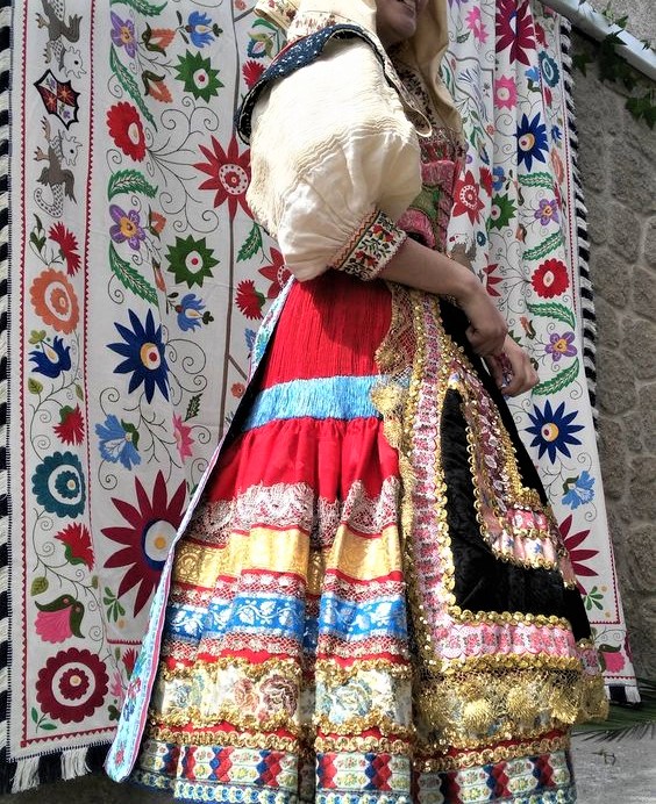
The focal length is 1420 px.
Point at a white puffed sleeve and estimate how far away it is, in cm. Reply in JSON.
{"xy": [334, 165], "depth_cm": 234.1}
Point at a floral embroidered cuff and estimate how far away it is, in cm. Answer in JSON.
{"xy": [370, 246], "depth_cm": 243.8}
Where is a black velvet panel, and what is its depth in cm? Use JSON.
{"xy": [464, 525], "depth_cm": 237.4}
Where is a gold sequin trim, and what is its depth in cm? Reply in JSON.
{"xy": [506, 704], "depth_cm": 226.2}
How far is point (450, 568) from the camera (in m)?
2.344
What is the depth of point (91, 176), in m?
3.297
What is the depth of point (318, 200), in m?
2.370
